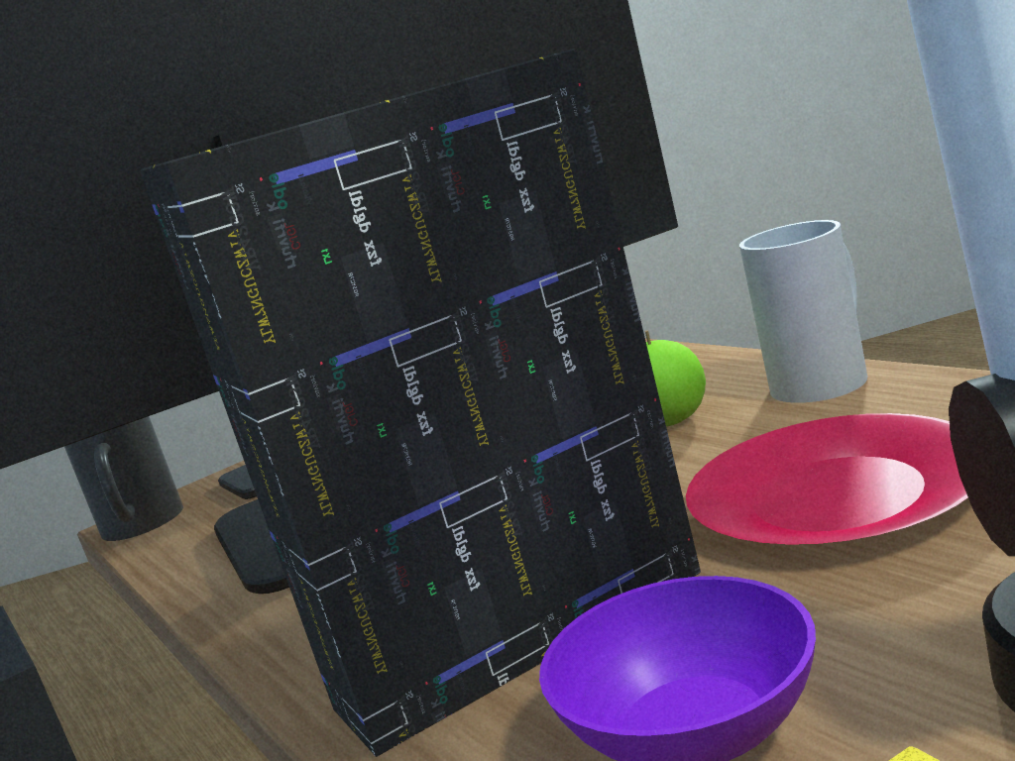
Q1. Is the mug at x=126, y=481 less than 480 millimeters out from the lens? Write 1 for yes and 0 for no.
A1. 0

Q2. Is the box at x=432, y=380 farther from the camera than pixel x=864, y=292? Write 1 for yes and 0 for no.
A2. 0

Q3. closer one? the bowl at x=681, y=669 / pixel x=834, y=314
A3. That would be the bowl at x=681, y=669.

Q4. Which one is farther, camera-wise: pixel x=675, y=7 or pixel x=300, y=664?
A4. Pixel x=675, y=7 is the more distant one.

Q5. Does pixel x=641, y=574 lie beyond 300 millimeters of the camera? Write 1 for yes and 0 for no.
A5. 1

